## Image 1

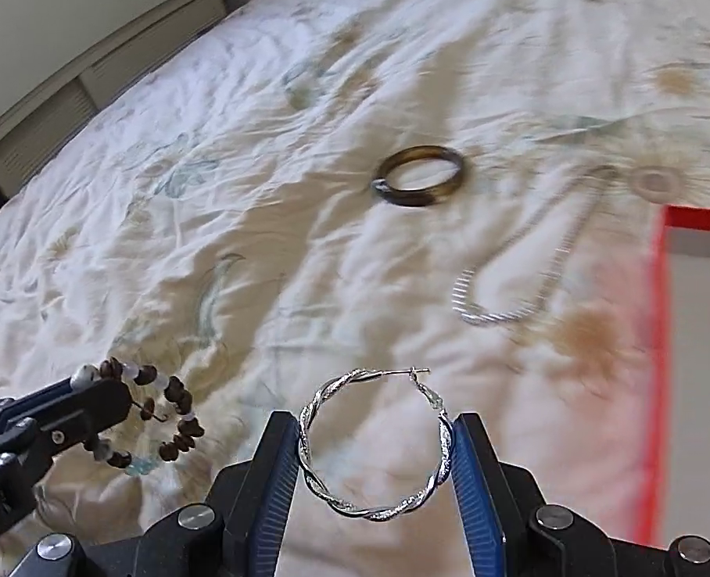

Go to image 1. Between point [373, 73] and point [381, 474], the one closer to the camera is point [381, 474].
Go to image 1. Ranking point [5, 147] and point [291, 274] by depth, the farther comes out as point [5, 147].
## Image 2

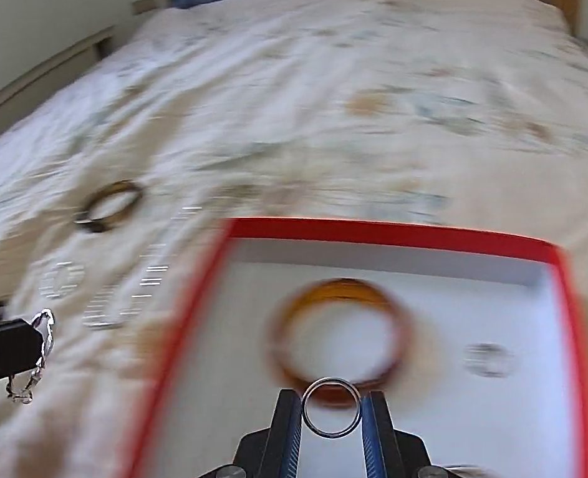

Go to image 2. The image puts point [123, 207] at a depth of 357 mm.
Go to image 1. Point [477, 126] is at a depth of 414 mm.
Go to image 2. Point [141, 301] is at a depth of 258 mm.
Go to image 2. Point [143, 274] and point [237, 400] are 136 mm apart.
